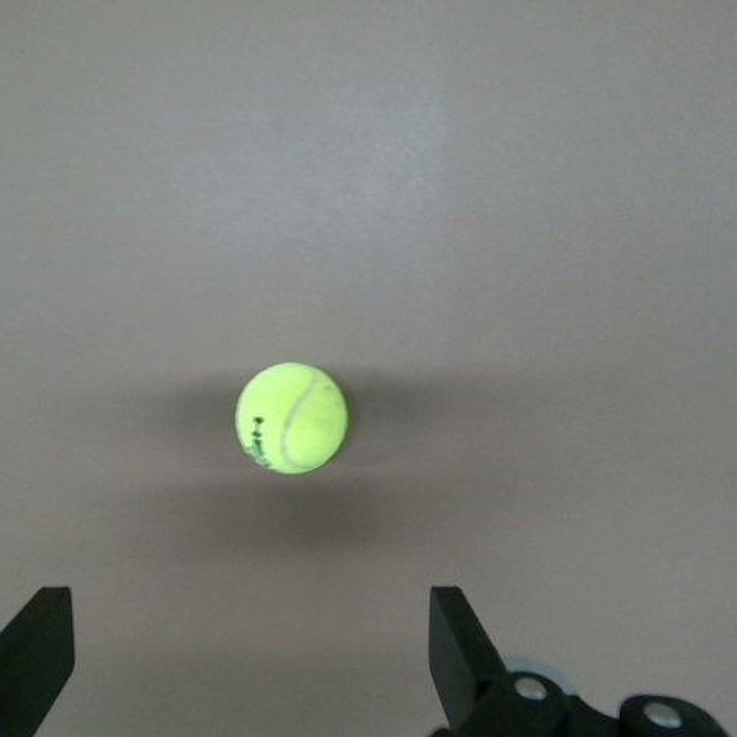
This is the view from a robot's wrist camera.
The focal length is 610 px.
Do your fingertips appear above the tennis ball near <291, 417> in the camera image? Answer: No.
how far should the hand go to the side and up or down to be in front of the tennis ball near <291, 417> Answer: Right 1.0 centimeters, up 1.9 centimeters.
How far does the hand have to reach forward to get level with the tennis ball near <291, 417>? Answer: Approximately 17.8 centimeters.
